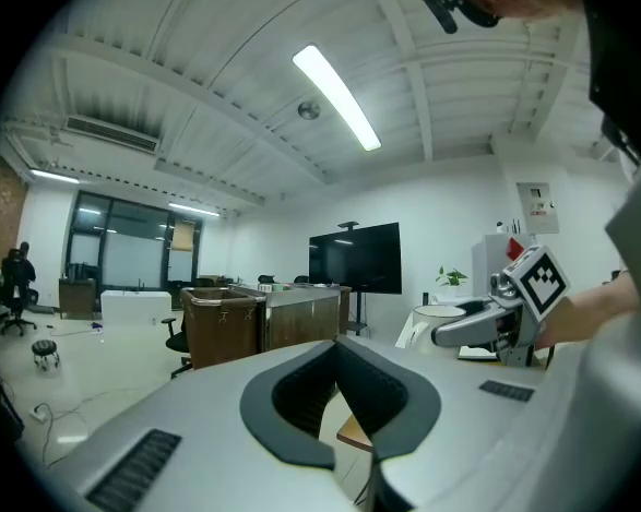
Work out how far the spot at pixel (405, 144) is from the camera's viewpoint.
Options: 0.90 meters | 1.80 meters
1.80 meters
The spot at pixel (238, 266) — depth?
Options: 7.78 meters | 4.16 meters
4.16 meters
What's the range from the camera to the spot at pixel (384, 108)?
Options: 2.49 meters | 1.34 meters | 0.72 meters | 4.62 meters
1.34 meters
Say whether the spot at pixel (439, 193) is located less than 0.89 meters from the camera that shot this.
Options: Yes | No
No
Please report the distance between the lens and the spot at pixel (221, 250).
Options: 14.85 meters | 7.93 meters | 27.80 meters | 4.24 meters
4.24 meters
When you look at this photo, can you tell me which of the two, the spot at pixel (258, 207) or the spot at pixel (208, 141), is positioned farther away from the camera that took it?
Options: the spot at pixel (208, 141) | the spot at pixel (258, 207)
the spot at pixel (258, 207)
